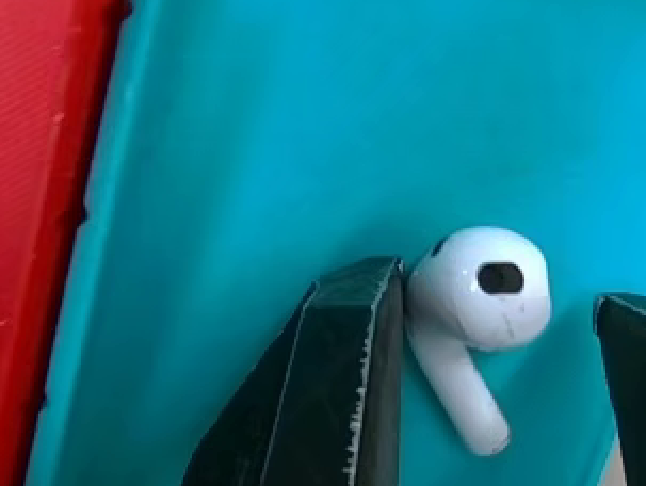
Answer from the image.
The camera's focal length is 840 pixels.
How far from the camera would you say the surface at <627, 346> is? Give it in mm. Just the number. 91
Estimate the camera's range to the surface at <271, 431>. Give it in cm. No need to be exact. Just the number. 7
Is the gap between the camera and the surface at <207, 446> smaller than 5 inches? Yes.
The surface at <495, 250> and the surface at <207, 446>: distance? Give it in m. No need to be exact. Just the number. 0.04
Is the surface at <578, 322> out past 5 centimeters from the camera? Yes.
